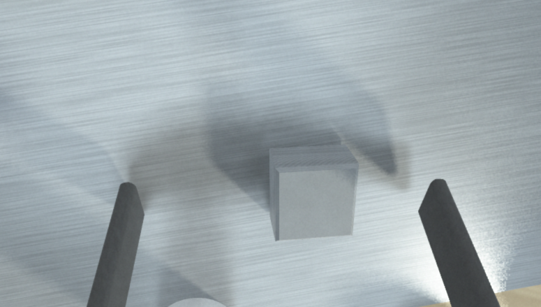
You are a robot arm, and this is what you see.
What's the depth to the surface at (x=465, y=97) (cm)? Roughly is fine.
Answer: 13 centimetres
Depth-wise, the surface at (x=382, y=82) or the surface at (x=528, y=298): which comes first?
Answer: The surface at (x=382, y=82)
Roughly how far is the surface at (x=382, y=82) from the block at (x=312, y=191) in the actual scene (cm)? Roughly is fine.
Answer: 4 centimetres
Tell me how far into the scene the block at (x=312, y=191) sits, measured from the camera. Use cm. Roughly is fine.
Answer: 12 centimetres
